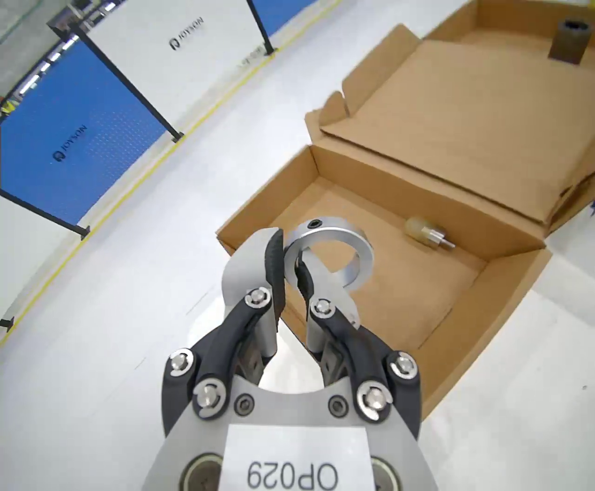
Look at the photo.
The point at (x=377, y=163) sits 0.28 metres from the camera.
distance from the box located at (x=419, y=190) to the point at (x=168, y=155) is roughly 2.58 metres
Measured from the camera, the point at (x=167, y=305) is 1.37 metres away.
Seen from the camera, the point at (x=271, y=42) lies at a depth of 2.42 metres.
